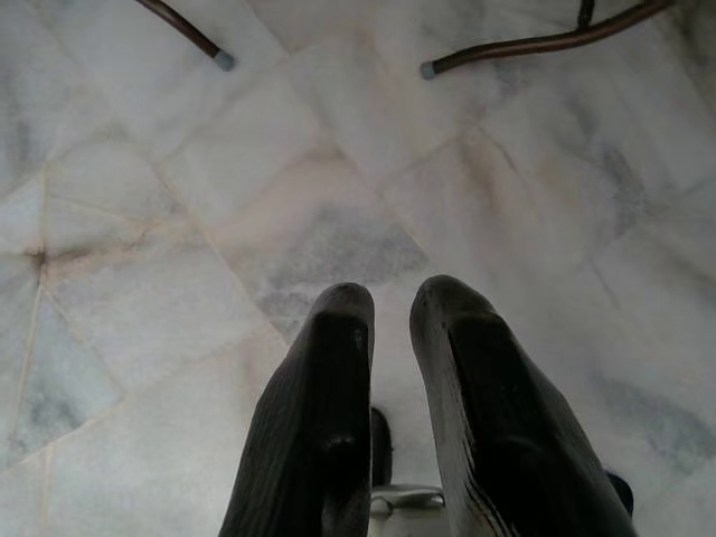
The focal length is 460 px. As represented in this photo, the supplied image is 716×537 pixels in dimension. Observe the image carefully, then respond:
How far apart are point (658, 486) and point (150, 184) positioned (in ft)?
2.906

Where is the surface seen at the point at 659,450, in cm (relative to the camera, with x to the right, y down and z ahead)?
(43.0, 26.2, 65.3)

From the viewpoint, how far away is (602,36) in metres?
0.623

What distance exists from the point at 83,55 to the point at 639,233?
1.002 meters

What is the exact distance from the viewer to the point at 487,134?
2.457 feet

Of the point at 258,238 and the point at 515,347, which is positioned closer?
the point at 515,347

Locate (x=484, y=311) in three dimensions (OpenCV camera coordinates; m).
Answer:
(0.021, 0.007, 0.079)

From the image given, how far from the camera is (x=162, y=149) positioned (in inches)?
29.05

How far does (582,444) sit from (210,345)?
670 mm

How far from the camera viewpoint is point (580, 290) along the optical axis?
2.268 ft

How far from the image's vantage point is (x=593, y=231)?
71.7 centimetres

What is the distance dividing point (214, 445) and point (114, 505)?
0.522 ft

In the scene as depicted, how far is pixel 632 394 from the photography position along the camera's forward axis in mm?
666

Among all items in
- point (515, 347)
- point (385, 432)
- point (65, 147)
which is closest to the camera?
point (515, 347)

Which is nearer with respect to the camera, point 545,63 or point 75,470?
point 75,470

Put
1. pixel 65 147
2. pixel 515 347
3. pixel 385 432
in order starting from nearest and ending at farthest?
pixel 515 347 → pixel 385 432 → pixel 65 147

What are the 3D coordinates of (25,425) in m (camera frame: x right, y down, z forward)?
(-0.491, 0.228, 0.660)

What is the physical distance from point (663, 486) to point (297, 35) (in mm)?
911

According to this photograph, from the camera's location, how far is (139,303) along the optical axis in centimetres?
69.0

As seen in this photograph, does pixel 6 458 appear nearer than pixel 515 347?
No

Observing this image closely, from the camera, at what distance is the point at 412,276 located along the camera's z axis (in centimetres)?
69.3

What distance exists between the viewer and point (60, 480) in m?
0.646

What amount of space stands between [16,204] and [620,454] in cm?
100.0
